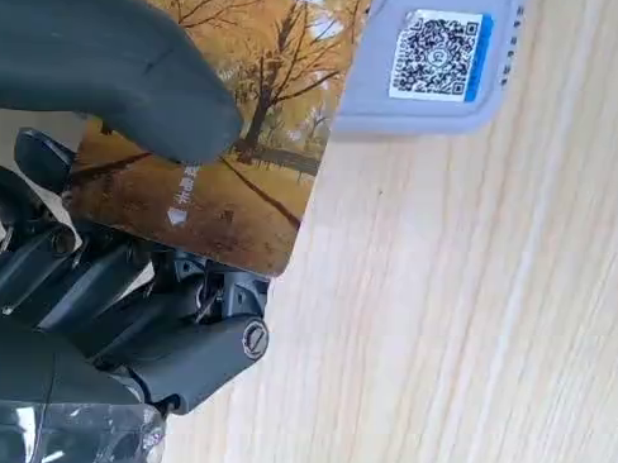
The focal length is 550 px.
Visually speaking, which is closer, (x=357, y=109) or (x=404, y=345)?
(x=357, y=109)

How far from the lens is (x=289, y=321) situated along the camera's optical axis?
0.201 metres

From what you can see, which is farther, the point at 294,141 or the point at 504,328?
the point at 504,328

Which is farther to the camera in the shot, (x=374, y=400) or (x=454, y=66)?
(x=374, y=400)

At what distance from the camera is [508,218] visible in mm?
213

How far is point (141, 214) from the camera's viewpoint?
11.9 cm

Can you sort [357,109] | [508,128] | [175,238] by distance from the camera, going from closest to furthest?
[175,238] < [357,109] < [508,128]

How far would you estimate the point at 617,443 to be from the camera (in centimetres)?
28.2

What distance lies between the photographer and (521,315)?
0.766 ft

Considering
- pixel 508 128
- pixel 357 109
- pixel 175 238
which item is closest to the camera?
pixel 175 238

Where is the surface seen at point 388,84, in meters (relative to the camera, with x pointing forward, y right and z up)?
(0.155, 0.021, 0.041)

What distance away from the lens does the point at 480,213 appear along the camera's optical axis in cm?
20.8

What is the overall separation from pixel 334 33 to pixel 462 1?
0.163 feet

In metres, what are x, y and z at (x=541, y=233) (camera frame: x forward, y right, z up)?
(0.221, 0.086, -0.001)

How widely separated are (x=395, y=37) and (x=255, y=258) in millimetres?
74

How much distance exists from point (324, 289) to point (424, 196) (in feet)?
0.156

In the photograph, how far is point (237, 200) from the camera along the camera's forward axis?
0.122m

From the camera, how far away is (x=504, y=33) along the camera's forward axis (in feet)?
0.525

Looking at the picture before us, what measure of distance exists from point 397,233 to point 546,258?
6.6cm

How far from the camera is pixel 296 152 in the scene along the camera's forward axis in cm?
12.4

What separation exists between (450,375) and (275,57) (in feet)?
0.529

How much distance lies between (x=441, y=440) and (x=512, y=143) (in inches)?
5.10

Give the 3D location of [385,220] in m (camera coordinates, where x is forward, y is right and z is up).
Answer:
(0.197, 0.026, 0.004)
